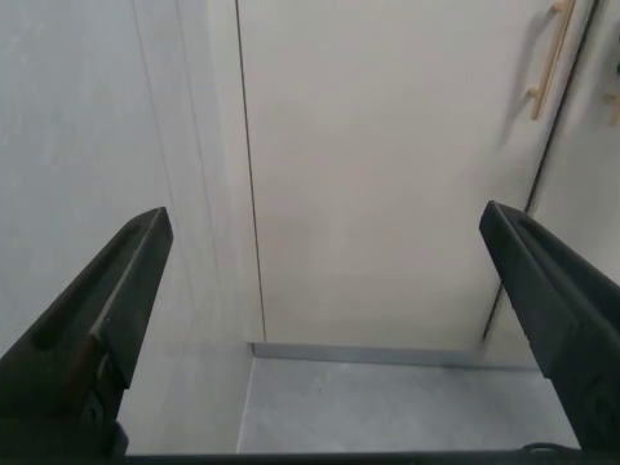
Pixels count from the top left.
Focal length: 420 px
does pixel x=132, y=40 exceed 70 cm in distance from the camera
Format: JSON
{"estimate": false}
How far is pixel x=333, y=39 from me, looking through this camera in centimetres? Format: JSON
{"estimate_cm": 54.2}
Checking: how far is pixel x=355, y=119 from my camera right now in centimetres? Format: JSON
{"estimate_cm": 59.9}
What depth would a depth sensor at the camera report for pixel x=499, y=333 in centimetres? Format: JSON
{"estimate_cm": 84.6}
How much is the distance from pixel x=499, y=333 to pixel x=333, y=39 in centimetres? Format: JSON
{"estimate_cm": 64.1}
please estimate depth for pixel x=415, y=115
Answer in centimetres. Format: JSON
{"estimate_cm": 59.5}
